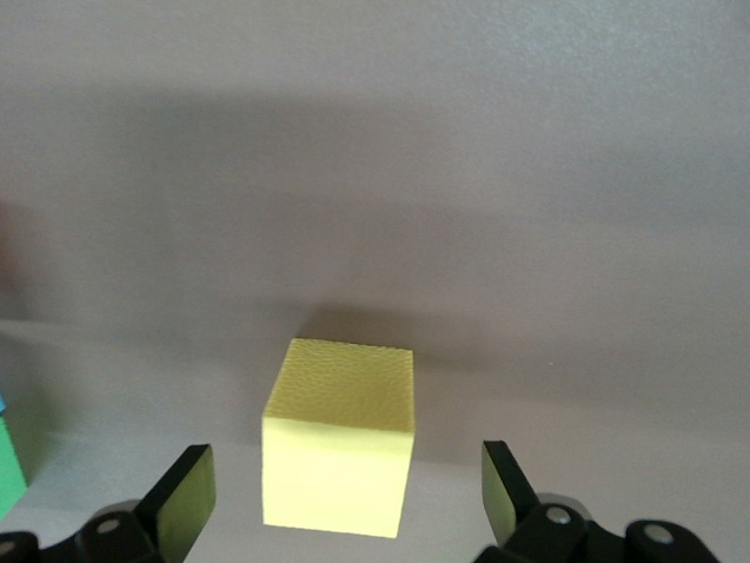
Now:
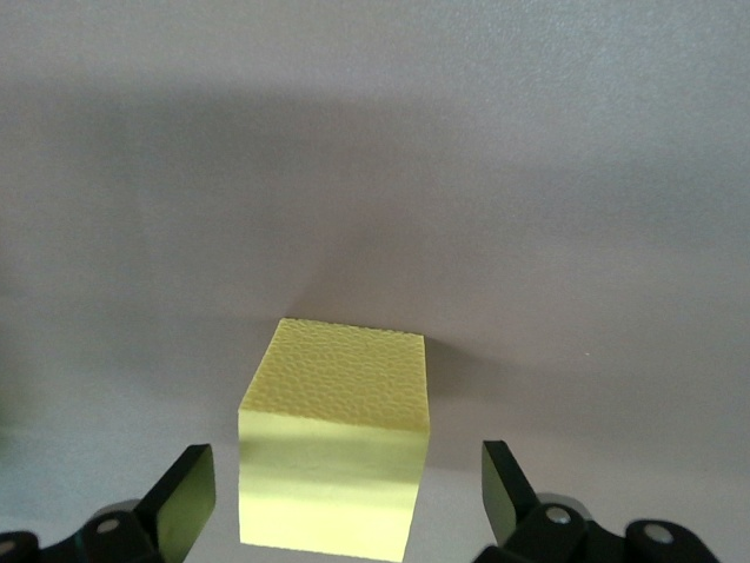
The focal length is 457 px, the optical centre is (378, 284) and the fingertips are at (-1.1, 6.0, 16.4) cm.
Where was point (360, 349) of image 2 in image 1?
[359, 364]
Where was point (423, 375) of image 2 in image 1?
[410, 385]
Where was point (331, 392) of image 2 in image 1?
[335, 401]
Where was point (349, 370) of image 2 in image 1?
[349, 382]
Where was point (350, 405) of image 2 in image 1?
[351, 411]
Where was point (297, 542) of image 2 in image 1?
[310, 523]
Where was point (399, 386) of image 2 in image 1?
[391, 395]
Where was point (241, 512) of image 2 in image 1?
[265, 500]
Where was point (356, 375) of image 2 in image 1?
[355, 386]
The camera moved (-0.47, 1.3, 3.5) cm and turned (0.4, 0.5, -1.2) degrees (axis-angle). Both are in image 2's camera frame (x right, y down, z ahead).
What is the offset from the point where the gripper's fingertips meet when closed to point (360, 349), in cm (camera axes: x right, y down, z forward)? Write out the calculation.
In image 1: (359, 364)
Lens distortion: small
With the camera's turn undone = (359, 364) rotated by (-0.4, -0.5, 1.2) degrees = (353, 367)
Disparity in y = 367 - 349 = 18 px
Pixels from centre = 367 - 284 = 83 px
Depth = (focal length × move down - pixels from centre × move ahead) / disparity = (457 × 1.3 - 83 × 3.5) / 18 = (594.1 - 290.5) / 18 = 303.6 / 18 = 16.9 cm
Right of the camera = (x - centre x) × depth / focal length = (360 - 378) × 16.9 / 457 = -0.7 cm
Down from the camera = (y - centre y) × depth / focal length = (349 - 284) × 16.9 / 457 = 2.4 cm
From the fingertips = (right, down, depth) - fingertips = (-0.7, 2.4, 16.9) - (-1.1, 6.0, 16.4) = (0.4, -3.6, 0.5) cm
Would the fingertips close on that exact spot? no
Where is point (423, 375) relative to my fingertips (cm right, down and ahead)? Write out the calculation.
In image 1: (410, 385)
Lens distortion: small
With the camera's turn undone = (410, 385) rotated by (-0.4, -0.5, 1.2) degrees = (404, 389)
Disparity in x = 404 - 423 = -19 px
Pixels from centre = 404 - 378 = 26 px
Depth = (focal length × move right - pixels from centre × move ahead) / disparity = (457 × (-0.47) - 26 × 3.5) / (-19) = (-214.79 - 91) / (-19) = -305.79 / (-19) = 16.1 cm
Right of the camera = (x - centre x) × depth / focal length = (423 - 378) × 16.1 / 457 = 1.6 cm
Down from the camera = (y - centre y) × depth / focal length = (375 - 284) × 16.1 / 457 = 3.2 cm
From the fingertips = (right, down, depth) - fingertips = (1.6, 3.2, 16.1) - (-1.1, 6.0, 16.4) = (2.7, -2.8, -0.3) cm
Would the fingertips close on that exact spot? no
